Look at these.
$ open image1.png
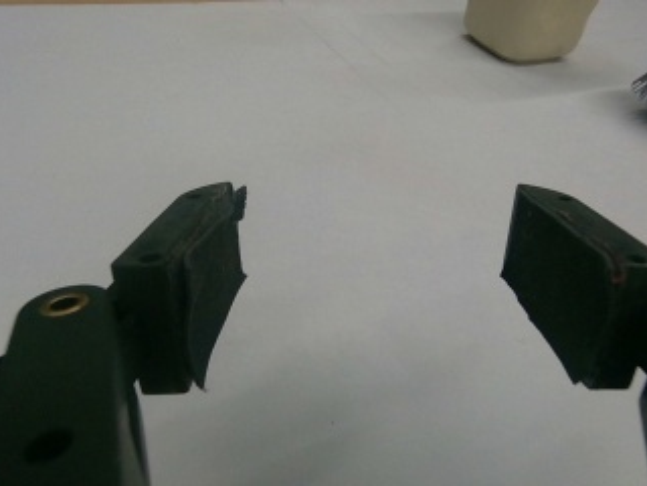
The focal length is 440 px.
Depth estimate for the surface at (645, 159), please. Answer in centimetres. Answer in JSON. {"value_cm": 25.9}
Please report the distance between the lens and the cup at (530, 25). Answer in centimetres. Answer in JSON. {"value_cm": 32.1}
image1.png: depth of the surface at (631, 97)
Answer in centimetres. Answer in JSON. {"value_cm": 32.3}
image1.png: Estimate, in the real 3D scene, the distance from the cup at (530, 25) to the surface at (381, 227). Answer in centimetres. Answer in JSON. {"value_cm": 24.1}
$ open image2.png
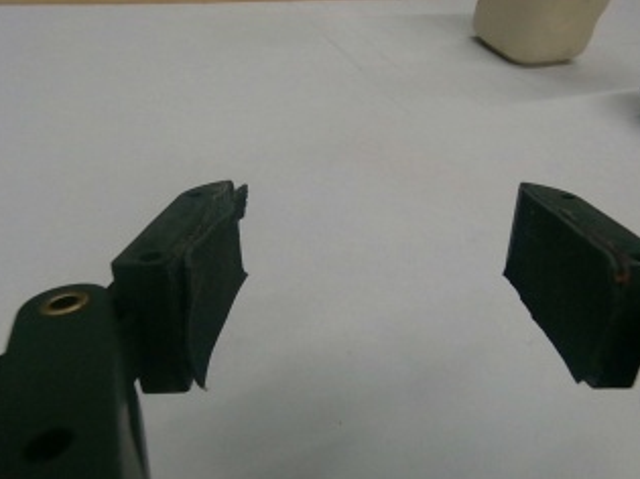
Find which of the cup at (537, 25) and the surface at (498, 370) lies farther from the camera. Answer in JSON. {"value": "cup at (537, 25)"}
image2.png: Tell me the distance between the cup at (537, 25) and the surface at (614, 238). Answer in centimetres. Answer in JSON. {"value_cm": 31.1}
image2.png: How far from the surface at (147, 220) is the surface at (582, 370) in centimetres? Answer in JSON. {"value_cm": 16.7}
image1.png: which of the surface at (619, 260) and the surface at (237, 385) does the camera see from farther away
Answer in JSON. {"value": "surface at (237, 385)"}
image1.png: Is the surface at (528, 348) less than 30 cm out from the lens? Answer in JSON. {"value": true}
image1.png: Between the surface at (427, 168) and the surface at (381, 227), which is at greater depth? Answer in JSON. {"value": "surface at (427, 168)"}
